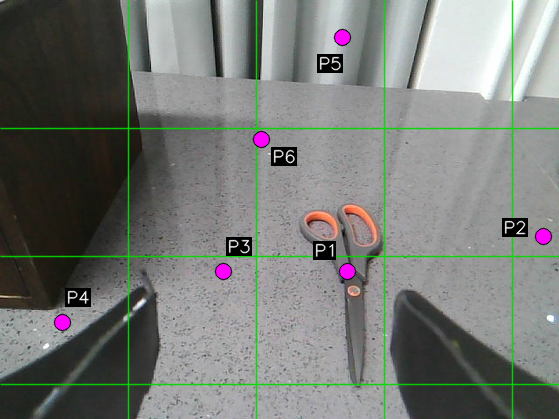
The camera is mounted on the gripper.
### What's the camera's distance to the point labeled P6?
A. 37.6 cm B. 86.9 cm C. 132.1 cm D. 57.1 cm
D

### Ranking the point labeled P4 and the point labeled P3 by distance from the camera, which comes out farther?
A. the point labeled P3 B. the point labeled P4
A

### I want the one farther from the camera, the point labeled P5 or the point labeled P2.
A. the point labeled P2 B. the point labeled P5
B

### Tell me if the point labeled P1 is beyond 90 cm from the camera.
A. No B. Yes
A

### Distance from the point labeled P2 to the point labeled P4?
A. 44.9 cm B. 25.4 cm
A

